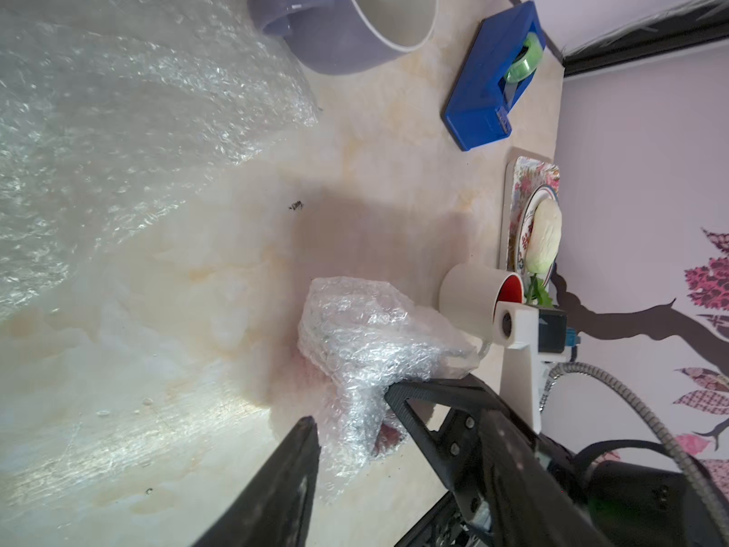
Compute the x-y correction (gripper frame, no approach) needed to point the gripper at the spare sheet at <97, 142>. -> left by 6.1 in, then up by 2.7 in
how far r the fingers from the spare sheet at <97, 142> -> 7.9 in
